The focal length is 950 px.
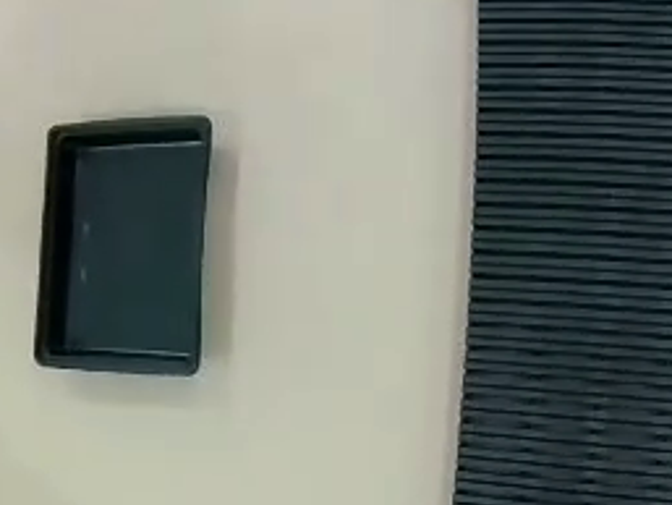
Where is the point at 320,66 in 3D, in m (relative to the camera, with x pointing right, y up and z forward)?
(-0.009, 0.137, 0.682)

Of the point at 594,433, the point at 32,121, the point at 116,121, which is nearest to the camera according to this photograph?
the point at 594,433

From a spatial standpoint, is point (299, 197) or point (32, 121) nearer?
point (299, 197)

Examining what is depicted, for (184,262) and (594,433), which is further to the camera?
(184,262)

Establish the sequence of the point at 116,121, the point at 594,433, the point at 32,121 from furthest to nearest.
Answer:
the point at 32,121 > the point at 116,121 > the point at 594,433

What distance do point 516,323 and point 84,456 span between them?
0.35 m

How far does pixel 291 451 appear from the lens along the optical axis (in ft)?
2.17

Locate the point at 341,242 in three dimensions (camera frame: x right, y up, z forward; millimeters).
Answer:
(4, 8, 666)

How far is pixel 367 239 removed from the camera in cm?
66.1

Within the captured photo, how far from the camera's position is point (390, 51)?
66.9 centimetres

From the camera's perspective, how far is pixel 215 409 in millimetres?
680

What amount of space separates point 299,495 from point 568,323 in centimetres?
22.7

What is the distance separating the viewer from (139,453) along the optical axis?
0.69 m

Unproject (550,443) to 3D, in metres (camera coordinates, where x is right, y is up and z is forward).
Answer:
(0.141, -0.120, 0.591)

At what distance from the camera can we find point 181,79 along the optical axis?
711 mm

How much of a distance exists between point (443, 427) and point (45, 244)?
33.0cm

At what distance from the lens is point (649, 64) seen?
59.5 cm

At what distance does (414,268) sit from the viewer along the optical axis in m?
0.65

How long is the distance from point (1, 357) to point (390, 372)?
326mm

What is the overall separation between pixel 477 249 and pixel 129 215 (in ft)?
0.89

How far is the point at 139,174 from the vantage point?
2.341 ft

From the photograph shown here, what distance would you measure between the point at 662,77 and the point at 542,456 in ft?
0.86

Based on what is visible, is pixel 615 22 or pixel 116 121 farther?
pixel 116 121
